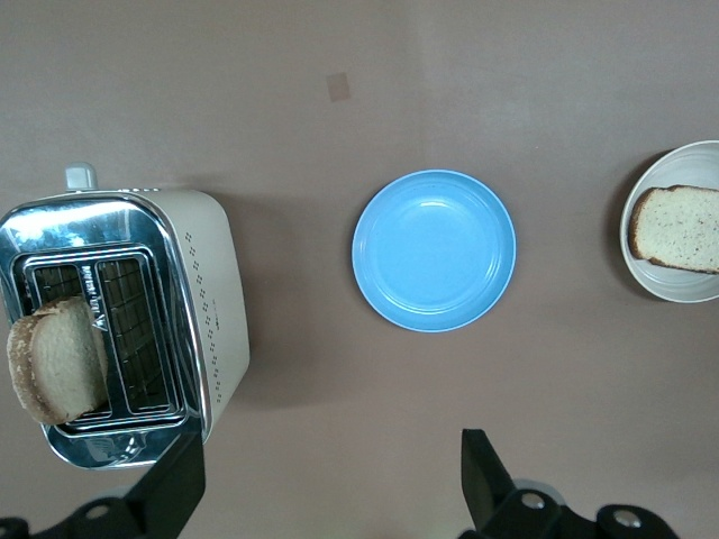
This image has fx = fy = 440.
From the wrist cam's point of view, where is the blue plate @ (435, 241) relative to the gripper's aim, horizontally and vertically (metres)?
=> 0.099m to the right and 0.069m up.
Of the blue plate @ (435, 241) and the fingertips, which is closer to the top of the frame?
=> The blue plate @ (435, 241).
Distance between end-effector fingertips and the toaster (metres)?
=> 0.266m.
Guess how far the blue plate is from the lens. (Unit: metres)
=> 0.539m.
